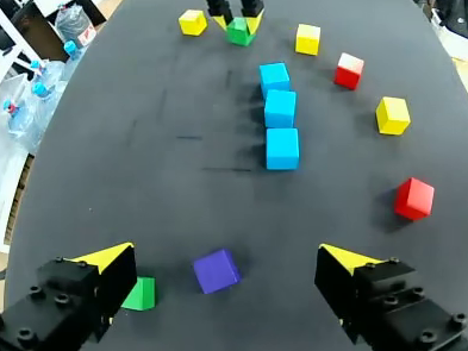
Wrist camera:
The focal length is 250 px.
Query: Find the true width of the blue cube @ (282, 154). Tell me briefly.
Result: Just about 0.029 m.
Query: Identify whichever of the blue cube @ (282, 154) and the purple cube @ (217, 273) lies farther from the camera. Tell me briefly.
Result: Looks like the blue cube.
